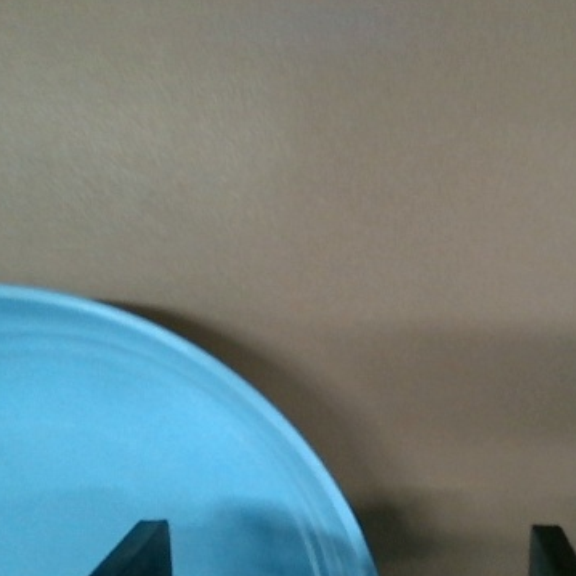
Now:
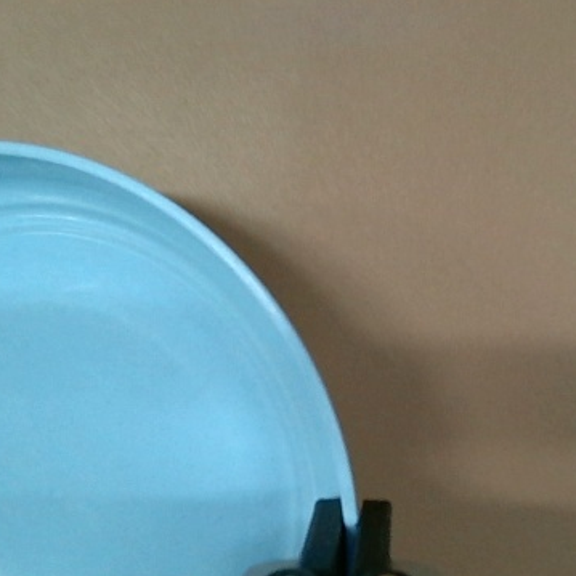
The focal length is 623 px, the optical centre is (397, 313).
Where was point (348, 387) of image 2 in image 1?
[346, 485]
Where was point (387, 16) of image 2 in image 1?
[391, 85]
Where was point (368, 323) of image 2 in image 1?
[368, 417]
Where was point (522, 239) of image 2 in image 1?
[536, 328]
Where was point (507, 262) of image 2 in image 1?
[520, 352]
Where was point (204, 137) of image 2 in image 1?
[190, 214]
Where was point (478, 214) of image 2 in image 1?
[489, 300]
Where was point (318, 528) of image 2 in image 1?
on the gripper
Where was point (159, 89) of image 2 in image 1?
[141, 161]
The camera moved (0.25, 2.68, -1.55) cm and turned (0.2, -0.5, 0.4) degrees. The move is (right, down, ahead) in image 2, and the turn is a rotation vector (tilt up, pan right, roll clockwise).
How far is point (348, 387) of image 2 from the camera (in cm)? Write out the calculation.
In image 1: (346, 485)
Lens distortion: small
Corrected for the turn = (346, 485) rotated by (-0.2, 0.5, -0.4) degrees = (353, 488)
Parallax in y = 488 − 387 = 101 px
Pixels from centre = 488 − 313 = 175 px
Depth = (focal length × move down − pixels from centre × move ahead) ÷ parallax = (623 × 2.68 − 175 × (-1.55)) ÷ 101 = (1669.64 − (-271.25)) ÷ 101 = 1940.89 ÷ 101 = 19.2 cm
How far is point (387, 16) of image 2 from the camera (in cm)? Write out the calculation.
In image 1: (391, 85)
Lens distortion: small
Corrected for the turn = (391, 85) rotated by (-0.2, 0.5, -0.4) degrees = (395, 88)
Parallax in y = 88 − 16 = 72 px
Pixels from centre = 88 − 313 = -225 px
Depth = (focal length × move down − pixels from centre × move ahead) ÷ parallax = (623 × 2.68 − (-225) × (-1.55)) ÷ 72 = (1669.64 − 348.75) ÷ 72 = 1320.89 ÷ 72 = 18.3 cm
